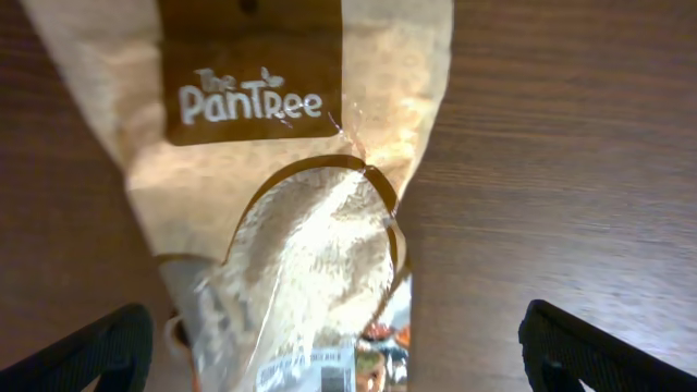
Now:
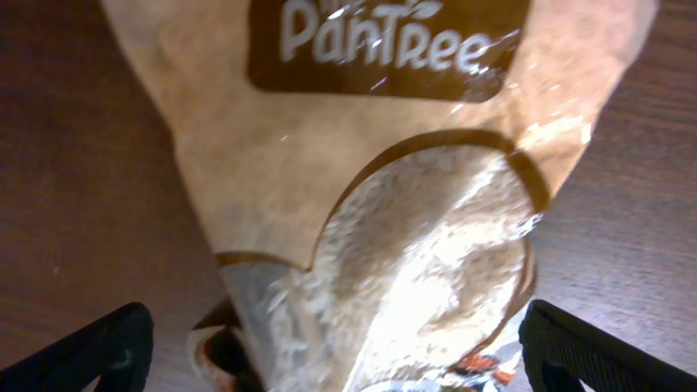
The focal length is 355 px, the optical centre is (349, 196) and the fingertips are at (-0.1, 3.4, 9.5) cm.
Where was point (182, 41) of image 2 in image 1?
[125, 118]
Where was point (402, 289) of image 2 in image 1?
[302, 274]
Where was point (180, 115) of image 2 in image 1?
[128, 165]
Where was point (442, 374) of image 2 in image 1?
[354, 341]
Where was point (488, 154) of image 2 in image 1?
[343, 171]
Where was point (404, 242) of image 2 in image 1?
[289, 239]
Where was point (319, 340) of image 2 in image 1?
[240, 314]
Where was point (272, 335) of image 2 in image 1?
[201, 311]
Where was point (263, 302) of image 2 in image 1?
[191, 287]
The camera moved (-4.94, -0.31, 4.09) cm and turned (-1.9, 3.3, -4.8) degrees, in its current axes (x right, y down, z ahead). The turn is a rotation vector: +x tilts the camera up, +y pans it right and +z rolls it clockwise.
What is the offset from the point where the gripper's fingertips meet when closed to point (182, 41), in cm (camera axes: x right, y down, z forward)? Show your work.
In image 1: (125, 118)
Lens distortion: small
Corrected for the turn = (125, 118) rotated by (1.9, -3.3, 4.8) degrees = (101, 82)
Parallax in x = 101 - 182 = -81 px
Pixels from centre = 101 - 349 = -248 px
Depth = (focal length * move right - pixels from centre * move ahead) / parallax = (355 * (-4.94) - (-248) * 4.09) / (-81) = (-1753.7 - (-1014.32)) / (-81) = -739.38 / (-81) = 9.1 cm
Right of the camera = (x - centre x) * depth / focal length = (182 - 349) * 9.1 / 355 = -4.3 cm
Down from the camera = (y - centre y) * depth / focal length = (41 - 196) * 9.1 / 355 = -4.0 cm
Offset = (right, down, depth) - fingertips = (-4.3, -4.0, 9.1) - (-0.1, 3.4, 9.5) = (-4.2, -7.4, -0.4) cm
Between the fingers? no
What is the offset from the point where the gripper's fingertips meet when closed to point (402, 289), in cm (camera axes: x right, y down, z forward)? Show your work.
In image 1: (302, 274)
Lens distortion: small
Corrected for the turn = (302, 274) rotated by (1.9, -3.3, 4.8) degrees = (275, 257)
Parallax in x = 275 - 402 = -127 px
Pixels from centre = 275 - 349 = -74 px
Depth = (focal length * move right - pixels from centre * move ahead) / parallax = (355 * (-4.94) - (-74) * 4.09) / (-127) = (-1753.7 - (-302.66)) / (-127) = -1451.04 / (-127) = 11.4 cm
Right of the camera = (x - centre x) * depth / focal length = (402 - 349) * 11.4 / 355 = 1.7 cm
Down from the camera = (y - centre y) * depth / focal length = (289 - 196) * 11.4 / 355 = 3.0 cm
Offset = (right, down, depth) - fingertips = (1.7, 3.0, 11.4) - (-0.1, 3.4, 9.5) = (1.8, -0.4, 1.9) cm
Between the fingers? no
